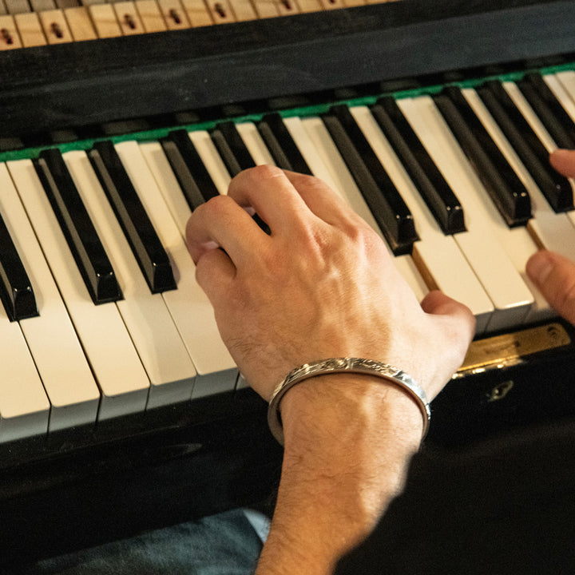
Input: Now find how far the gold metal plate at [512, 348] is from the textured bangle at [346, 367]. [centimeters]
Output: 12.5 cm
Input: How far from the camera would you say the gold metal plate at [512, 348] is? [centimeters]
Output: 65.9 cm
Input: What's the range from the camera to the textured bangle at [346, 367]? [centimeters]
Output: 56.9 cm
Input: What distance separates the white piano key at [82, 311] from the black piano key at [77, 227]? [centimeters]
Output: 4.5 cm
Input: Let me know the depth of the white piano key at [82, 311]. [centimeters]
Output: 60.6 cm
